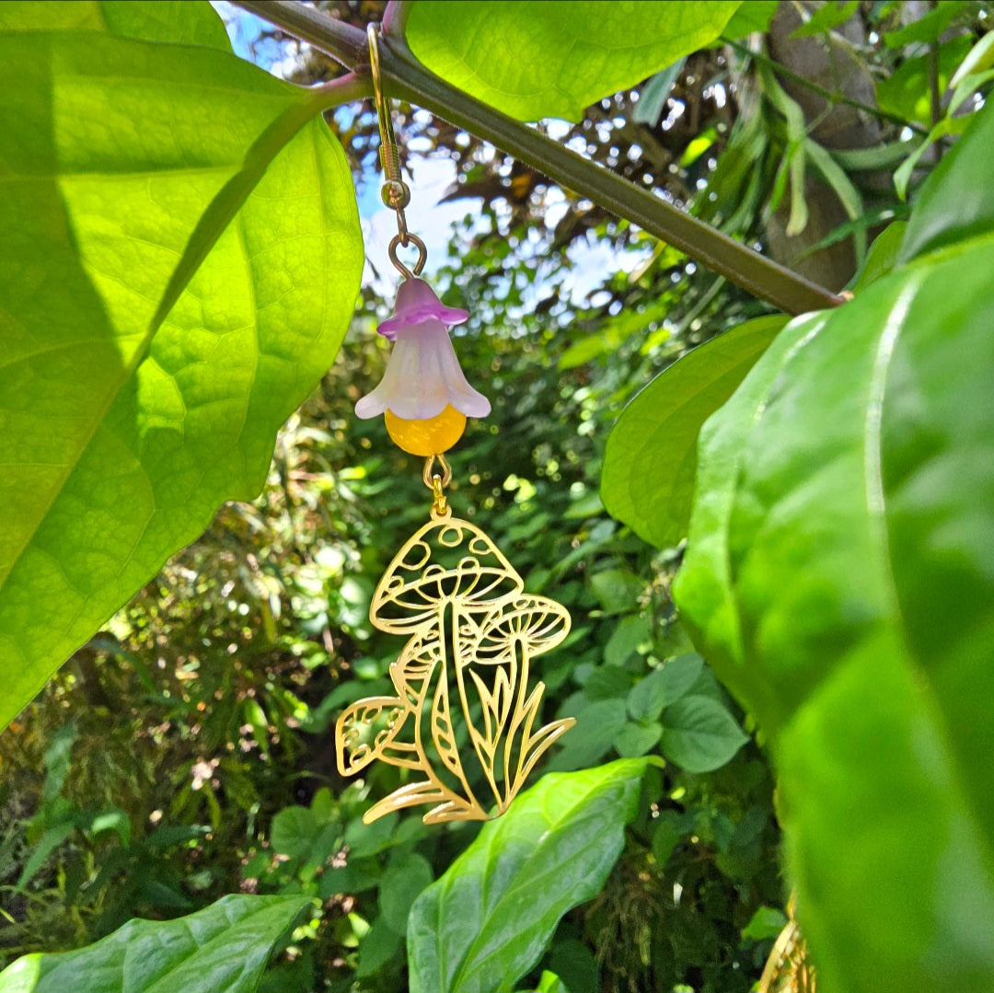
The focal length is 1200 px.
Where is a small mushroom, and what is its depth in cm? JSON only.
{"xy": [510, 689], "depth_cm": 12.1}
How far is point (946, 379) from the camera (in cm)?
5.6
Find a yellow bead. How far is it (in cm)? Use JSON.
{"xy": [426, 432], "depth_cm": 10.7}
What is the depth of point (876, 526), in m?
0.055
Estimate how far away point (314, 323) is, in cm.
8.7
